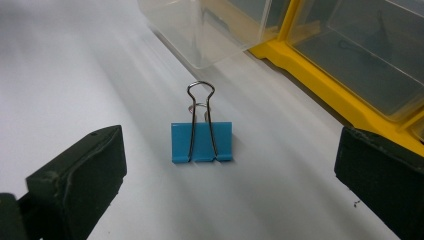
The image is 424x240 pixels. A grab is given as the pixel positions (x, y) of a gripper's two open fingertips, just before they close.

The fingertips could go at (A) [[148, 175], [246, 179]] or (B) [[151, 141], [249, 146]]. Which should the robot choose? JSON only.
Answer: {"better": "B", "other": "misses"}

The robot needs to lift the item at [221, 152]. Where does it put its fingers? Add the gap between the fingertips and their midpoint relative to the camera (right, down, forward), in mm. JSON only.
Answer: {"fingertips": [[137, 144], [261, 140]], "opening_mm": 90, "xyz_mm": [-8, 16, 158]}

